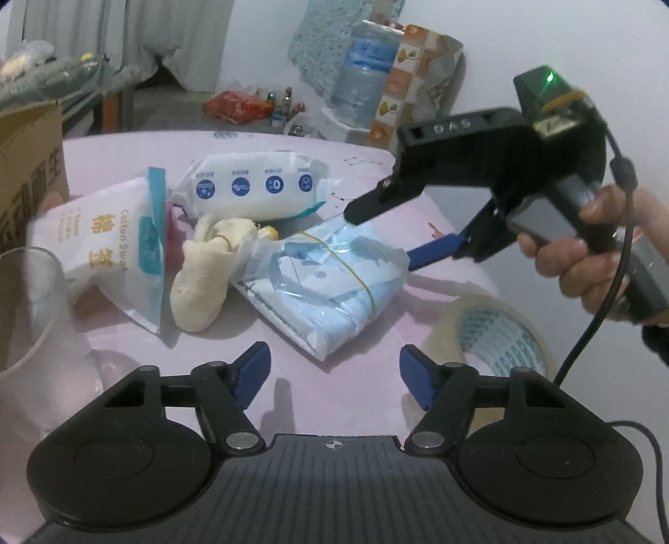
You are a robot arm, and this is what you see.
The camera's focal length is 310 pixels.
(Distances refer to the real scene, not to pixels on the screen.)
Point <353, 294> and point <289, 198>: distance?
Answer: I'd say 92mm.
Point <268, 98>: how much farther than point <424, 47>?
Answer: by 1268mm
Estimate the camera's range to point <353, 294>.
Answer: I'd estimate 214mm.
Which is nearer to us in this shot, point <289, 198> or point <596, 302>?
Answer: I'd say point <596, 302>.
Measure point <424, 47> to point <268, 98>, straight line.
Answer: It's about 1600mm.
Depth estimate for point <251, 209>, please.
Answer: Roughly 227mm from the viewpoint.
